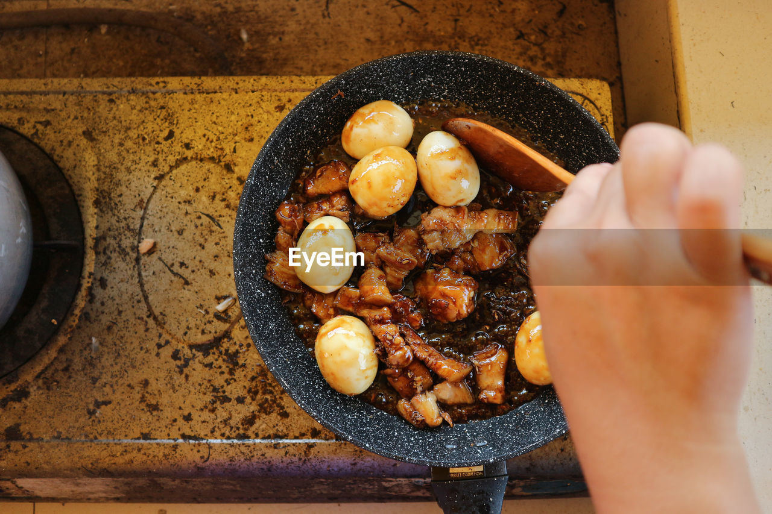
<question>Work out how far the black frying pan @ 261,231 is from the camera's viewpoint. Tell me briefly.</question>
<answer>Estimated at 389 mm.</answer>
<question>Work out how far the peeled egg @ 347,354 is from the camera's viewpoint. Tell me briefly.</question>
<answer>Estimated at 355 mm.</answer>
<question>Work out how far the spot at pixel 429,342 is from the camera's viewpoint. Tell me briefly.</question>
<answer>Estimated at 389 mm.</answer>
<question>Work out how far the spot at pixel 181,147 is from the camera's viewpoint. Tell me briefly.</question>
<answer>Estimated at 428 mm.</answer>
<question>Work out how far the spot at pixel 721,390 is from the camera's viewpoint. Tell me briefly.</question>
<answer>Estimated at 193 mm.</answer>
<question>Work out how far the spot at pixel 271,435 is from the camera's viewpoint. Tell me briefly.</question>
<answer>Estimated at 400 mm.</answer>
